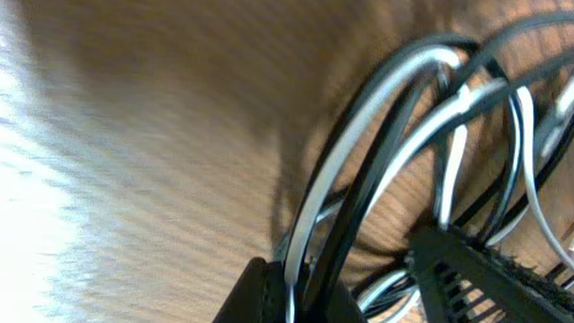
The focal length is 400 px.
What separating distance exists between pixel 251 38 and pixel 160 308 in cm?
9.4

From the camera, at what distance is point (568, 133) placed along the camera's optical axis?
0.193 meters

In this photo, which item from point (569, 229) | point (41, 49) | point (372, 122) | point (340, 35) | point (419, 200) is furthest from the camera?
point (569, 229)

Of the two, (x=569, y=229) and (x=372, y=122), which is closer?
(x=372, y=122)

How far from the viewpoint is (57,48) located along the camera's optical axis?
0.085 meters

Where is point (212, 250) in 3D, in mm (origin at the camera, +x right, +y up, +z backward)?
(-24, -29, -133)

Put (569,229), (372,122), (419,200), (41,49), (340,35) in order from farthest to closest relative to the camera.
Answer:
(569,229), (419,200), (372,122), (340,35), (41,49)

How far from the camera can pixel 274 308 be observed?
84 mm

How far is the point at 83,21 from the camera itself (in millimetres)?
85

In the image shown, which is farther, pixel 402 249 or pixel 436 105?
pixel 402 249

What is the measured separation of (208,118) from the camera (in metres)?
0.109

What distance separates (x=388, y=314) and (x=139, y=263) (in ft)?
0.407

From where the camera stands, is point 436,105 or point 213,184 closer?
point 213,184

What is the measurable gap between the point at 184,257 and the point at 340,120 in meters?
0.066

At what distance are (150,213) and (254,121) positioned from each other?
0.131 ft

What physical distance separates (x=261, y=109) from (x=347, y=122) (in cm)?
2.9

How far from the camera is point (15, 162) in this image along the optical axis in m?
0.093

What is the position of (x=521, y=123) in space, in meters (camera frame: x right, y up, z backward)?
(0.100, 0.016, -0.168)

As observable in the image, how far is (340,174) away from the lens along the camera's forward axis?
0.136 meters

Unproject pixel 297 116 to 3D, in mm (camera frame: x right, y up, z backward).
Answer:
(3, 14, -120)

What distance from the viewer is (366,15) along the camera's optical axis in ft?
0.369

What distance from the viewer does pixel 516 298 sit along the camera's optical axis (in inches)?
5.34

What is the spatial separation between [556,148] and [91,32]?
209mm
